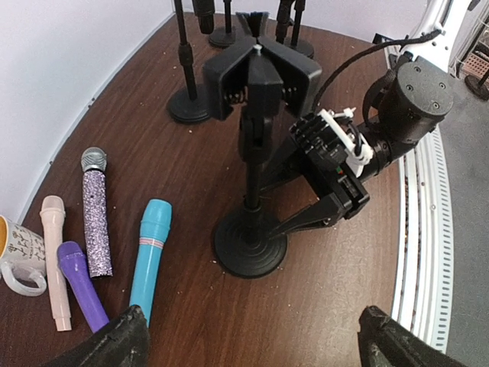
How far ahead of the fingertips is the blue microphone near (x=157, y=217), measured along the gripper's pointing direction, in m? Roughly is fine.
0.24 m
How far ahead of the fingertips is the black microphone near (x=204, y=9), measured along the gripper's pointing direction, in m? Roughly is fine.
0.32 m
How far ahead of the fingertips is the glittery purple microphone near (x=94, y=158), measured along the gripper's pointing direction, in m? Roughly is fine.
0.32 m
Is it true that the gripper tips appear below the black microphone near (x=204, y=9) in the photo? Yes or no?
yes
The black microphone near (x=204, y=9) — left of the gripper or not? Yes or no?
yes
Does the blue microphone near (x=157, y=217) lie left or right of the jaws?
left
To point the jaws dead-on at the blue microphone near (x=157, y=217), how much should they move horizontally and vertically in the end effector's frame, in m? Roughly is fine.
left by 0.14 m / down by 0.09 m
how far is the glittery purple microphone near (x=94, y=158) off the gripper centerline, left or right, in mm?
left by 283 mm
